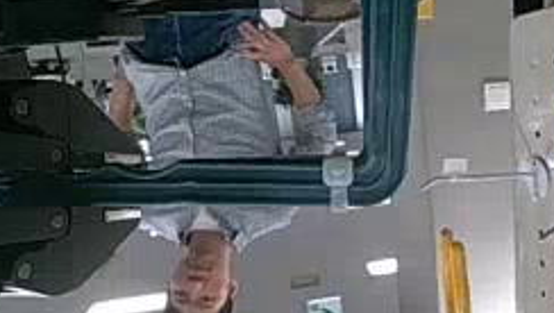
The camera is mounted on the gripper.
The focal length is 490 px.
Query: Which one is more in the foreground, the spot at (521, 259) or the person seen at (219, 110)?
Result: It looks like the spot at (521, 259) is nearer.
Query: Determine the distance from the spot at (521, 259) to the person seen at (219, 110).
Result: Around 3 feet.
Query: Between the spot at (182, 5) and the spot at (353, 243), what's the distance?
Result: The distance is about 11 feet.
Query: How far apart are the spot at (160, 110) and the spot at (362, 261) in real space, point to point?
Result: Close to 7 feet.
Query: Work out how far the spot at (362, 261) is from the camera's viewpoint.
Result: About 11 feet.
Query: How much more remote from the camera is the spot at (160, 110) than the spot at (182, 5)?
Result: Roughly 4 feet.
